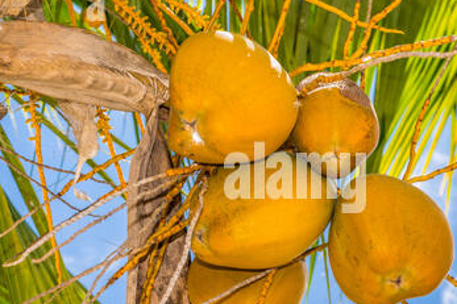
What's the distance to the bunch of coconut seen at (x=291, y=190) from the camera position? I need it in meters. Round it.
1.39 meters.

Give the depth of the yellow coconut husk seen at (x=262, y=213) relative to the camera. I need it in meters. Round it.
1.37 meters.

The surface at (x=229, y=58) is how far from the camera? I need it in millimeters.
1313 millimeters.

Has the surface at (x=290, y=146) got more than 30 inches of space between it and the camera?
Yes.

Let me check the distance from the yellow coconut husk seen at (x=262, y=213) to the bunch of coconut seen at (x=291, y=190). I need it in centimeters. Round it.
5 centimeters.

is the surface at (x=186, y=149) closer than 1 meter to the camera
No.

